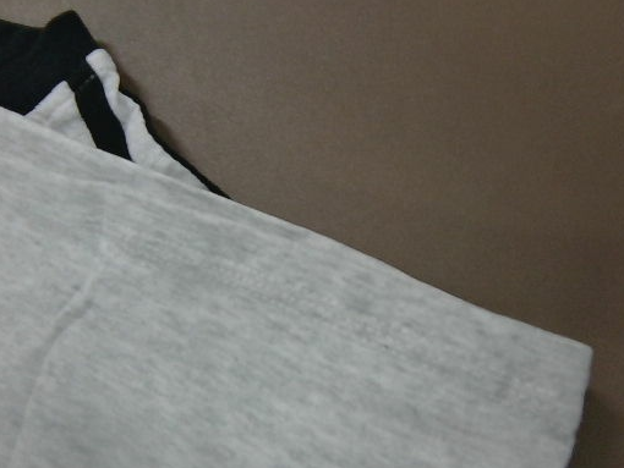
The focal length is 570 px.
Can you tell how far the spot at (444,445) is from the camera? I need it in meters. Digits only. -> 0.146
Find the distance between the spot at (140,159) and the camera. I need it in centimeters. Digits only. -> 19.1
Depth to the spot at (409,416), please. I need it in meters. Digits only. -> 0.149
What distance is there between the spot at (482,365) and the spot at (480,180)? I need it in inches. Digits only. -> 2.4
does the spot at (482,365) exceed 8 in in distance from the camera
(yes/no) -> No.
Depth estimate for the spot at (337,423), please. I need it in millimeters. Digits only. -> 154
